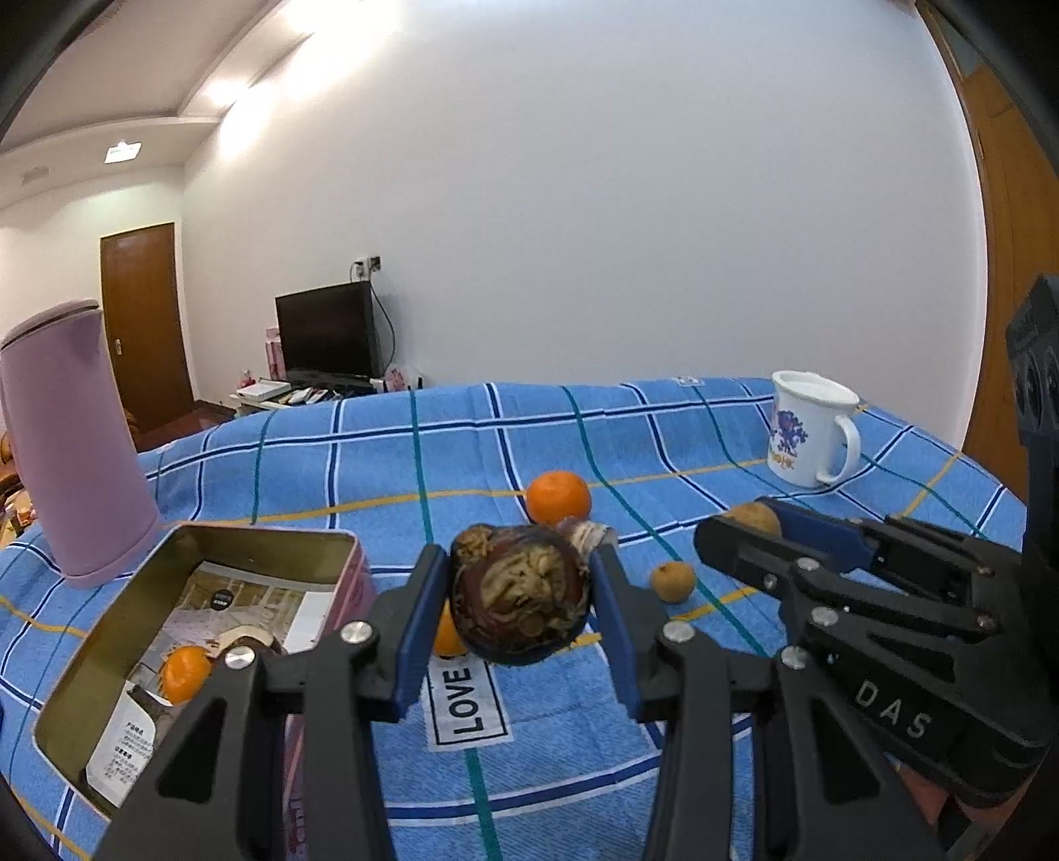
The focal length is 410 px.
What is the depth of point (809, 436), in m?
0.307
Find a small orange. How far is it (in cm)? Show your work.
Position in the image: (556, 495)
Endpoints: (526, 505), (588, 490)
Apparent size = sqrt((588 - 526)**2 + (505 - 490)**2) = 64 px
Real size ~ 4.6 cm
Depth = focal length * real size / apparent size = 410 * 4.6 / 64 = 29.5 cm
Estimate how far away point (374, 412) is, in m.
0.370
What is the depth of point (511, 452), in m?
0.364
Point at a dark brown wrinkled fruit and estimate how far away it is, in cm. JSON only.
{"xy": [520, 596], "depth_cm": 9.9}
